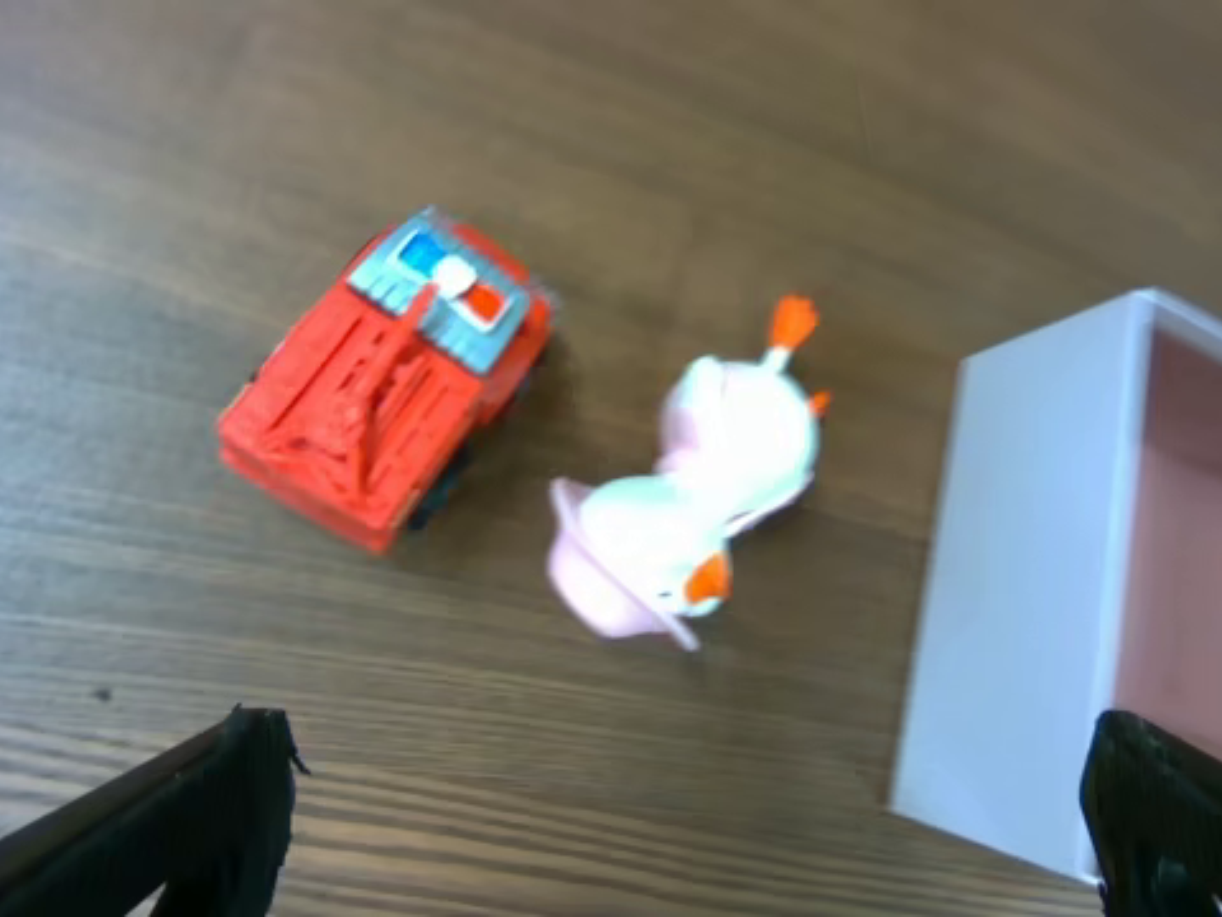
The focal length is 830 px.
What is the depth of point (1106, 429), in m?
0.273
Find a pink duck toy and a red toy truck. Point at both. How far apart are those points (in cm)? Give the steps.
Pink duck toy: pixel (637, 564), depth ≈ 24.0 cm
Red toy truck: pixel (395, 370), depth ≈ 20.0 cm
Gap across the image ≈ 7.6 cm
Depth gap = 24.0 - 20.0 = 4.0 cm
Distance = sqrt(gap across the image^2 + depth gap^2) = sqrt(7.6^2 + 4.0^2) = 8.6 cm
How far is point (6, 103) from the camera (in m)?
0.240
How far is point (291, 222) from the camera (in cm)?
26.4
